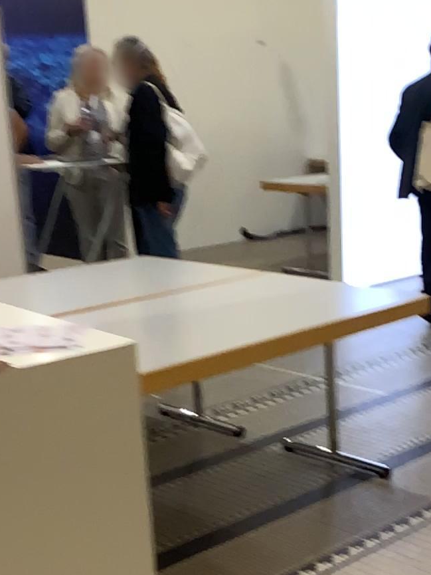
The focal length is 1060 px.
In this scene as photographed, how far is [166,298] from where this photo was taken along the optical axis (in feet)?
12.3

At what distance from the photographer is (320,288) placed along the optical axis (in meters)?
3.89

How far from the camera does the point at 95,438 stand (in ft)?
7.32

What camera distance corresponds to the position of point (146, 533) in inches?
92.6

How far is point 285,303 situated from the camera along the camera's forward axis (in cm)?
370

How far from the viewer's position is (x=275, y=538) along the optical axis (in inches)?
141

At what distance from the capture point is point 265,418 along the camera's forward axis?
4.83m

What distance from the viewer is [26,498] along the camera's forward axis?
2140mm

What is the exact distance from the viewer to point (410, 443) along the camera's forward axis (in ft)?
14.4
